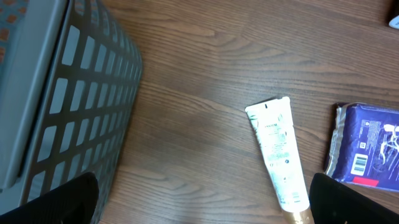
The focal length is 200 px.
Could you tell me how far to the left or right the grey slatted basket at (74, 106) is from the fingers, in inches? Left 4 in
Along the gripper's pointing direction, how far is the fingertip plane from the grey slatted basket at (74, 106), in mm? Around 81 mm
